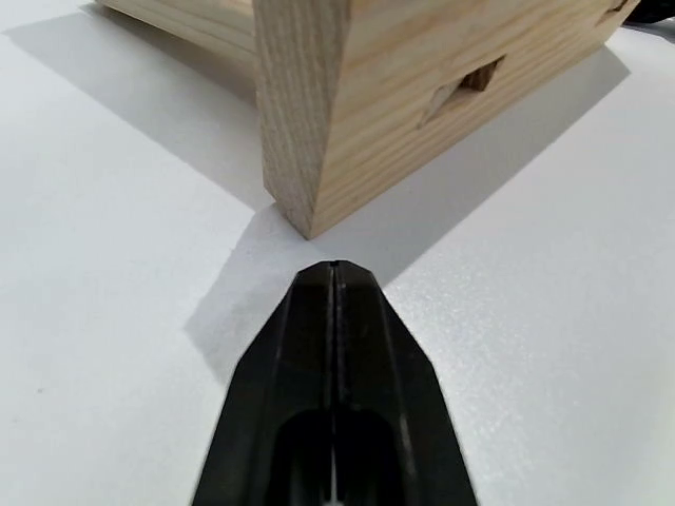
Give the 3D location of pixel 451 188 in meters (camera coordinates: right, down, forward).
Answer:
(0.046, -0.030, 0.127)

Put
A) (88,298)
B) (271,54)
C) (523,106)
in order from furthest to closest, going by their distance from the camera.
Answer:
(523,106) > (88,298) > (271,54)

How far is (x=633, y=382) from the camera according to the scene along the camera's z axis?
8.5 cm

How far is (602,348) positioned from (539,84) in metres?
0.15

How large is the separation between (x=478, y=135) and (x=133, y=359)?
0.519ft

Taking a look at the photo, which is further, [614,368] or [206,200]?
[206,200]

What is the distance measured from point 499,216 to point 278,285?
8.5 cm

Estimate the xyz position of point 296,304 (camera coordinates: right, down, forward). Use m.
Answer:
(-0.009, 0.010, 0.075)

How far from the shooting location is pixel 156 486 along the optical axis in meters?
0.07

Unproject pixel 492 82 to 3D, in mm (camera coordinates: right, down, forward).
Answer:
(57, -66, 118)

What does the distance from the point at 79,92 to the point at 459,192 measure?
18.1 centimetres

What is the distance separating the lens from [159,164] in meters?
0.13

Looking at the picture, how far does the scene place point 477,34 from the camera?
83 millimetres

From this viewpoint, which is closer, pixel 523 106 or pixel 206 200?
pixel 206 200

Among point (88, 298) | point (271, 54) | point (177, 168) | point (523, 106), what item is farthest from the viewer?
point (523, 106)

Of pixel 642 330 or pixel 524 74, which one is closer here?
pixel 642 330

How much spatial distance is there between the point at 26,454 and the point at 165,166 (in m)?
0.10

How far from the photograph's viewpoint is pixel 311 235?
10.7 cm

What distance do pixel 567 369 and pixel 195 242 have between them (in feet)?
0.38

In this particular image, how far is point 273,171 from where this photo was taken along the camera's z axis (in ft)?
0.33

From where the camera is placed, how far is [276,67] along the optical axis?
0.07 m

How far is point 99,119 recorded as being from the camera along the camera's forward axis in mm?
140

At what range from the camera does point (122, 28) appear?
19.4 cm
